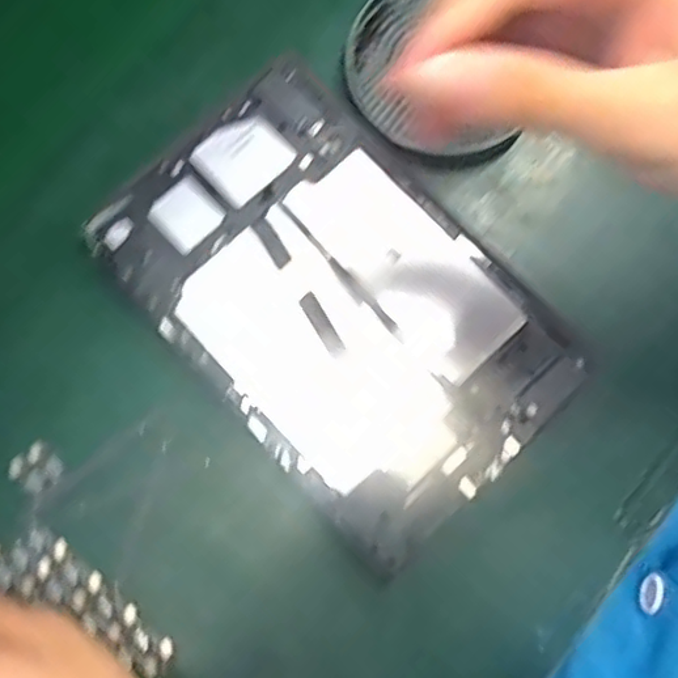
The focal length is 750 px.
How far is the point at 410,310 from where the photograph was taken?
405mm

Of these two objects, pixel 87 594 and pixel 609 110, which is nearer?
pixel 609 110

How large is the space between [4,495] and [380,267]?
0.234 m

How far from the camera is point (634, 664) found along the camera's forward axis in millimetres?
379

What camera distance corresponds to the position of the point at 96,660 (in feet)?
1.151

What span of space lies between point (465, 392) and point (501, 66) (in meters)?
0.200

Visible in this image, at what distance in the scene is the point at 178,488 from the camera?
0.404 metres

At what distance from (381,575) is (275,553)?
60mm

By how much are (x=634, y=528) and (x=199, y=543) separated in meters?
0.232

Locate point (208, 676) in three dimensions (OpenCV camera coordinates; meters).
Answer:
(-0.067, 0.174, 0.388)

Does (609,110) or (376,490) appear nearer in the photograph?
(609,110)

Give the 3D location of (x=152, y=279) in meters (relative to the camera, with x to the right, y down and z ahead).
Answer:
(-0.100, -0.032, 0.401)

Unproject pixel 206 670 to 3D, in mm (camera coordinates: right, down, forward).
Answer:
(-69, 172, 388)

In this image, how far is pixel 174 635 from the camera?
15.34 inches

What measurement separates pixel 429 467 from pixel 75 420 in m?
0.196

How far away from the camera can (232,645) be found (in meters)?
0.391

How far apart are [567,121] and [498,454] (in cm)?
20.0

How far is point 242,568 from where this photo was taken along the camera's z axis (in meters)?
0.398

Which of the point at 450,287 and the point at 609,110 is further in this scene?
the point at 450,287

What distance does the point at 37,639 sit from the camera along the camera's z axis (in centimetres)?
34.3

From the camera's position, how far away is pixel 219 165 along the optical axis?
1.353ft
